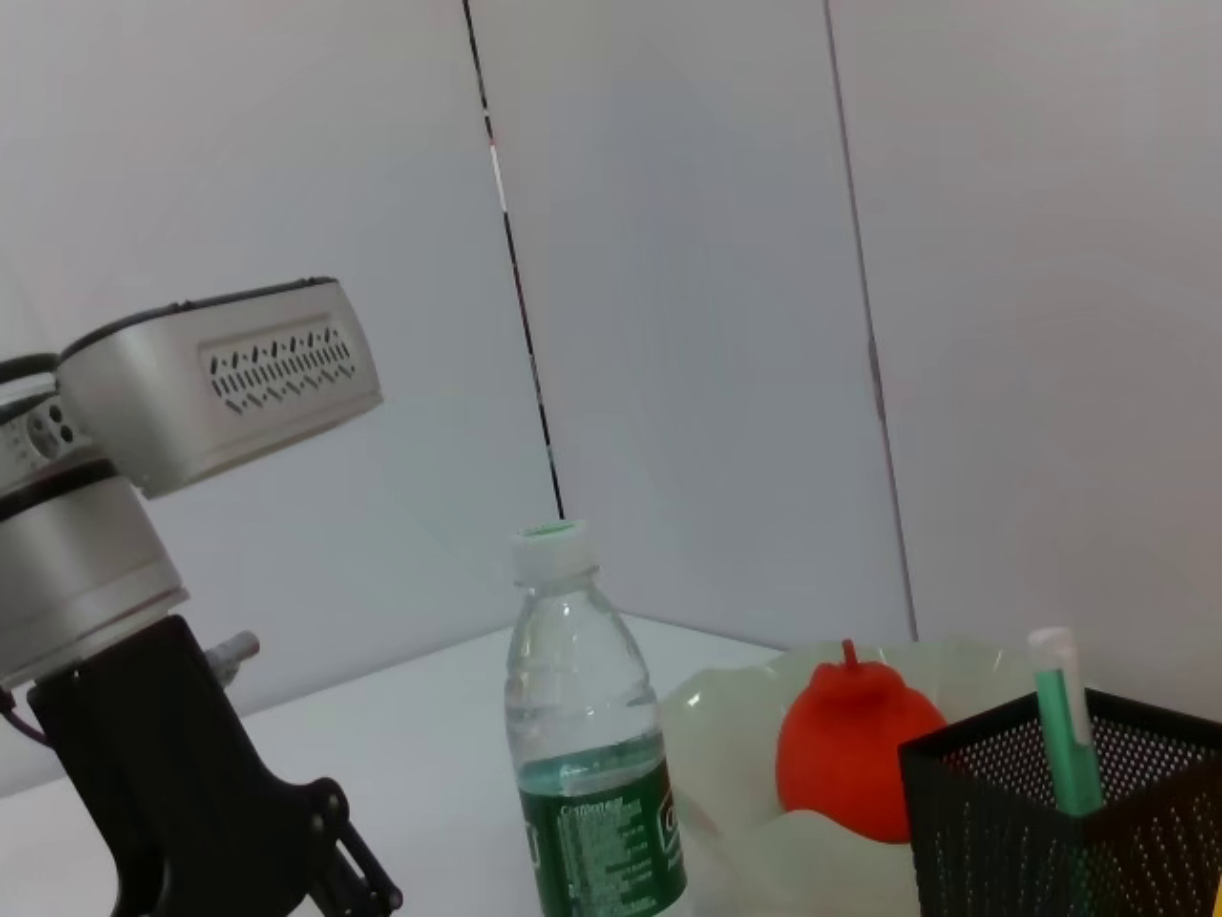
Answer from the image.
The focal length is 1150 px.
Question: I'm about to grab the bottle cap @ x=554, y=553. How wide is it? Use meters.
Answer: About 0.029 meters.

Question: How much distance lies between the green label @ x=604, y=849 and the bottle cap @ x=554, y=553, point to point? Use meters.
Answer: About 0.111 meters.

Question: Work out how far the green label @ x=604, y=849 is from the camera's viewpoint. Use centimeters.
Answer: About 43.0 centimeters.

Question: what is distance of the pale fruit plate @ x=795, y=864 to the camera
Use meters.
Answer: About 0.449 meters.

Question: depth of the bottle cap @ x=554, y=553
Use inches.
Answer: About 16.9 inches.

